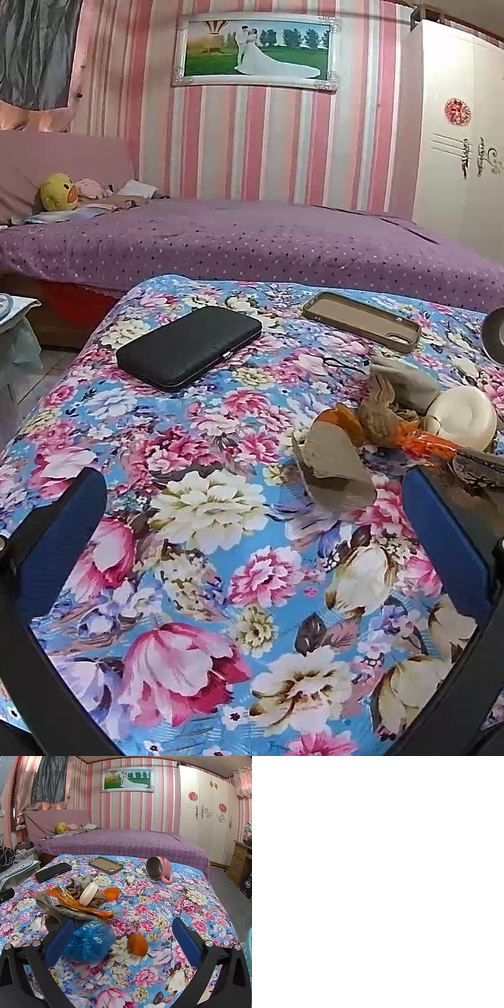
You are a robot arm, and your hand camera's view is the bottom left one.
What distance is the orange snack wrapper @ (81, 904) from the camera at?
Close to 25.3 centimetres.
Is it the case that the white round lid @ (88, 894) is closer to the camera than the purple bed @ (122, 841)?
yes
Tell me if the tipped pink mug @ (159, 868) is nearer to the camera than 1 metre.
yes
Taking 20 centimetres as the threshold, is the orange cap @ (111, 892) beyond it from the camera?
yes
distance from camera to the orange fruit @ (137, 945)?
The depth is 16.7 centimetres.
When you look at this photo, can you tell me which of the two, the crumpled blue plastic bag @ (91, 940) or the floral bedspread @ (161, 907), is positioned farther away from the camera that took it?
Looks like the floral bedspread.
